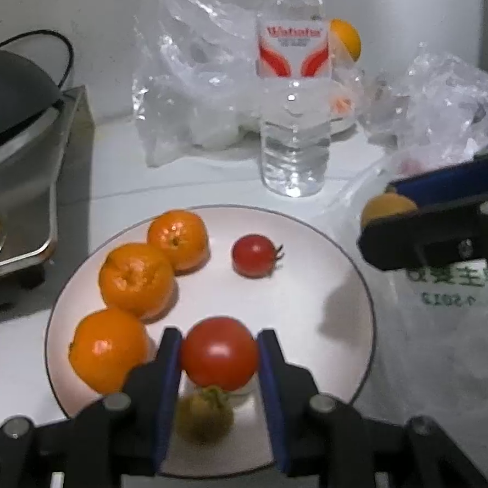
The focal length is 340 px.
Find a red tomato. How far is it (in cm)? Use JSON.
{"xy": [217, 353], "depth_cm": 10.9}
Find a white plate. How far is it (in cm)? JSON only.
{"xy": [315, 298], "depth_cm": 19.4}
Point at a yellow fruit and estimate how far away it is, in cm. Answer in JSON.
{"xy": [343, 30], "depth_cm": 42.8}
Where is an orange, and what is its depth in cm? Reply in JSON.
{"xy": [110, 340], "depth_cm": 14.2}
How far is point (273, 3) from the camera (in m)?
0.19
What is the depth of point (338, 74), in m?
0.35
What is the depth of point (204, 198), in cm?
30.9
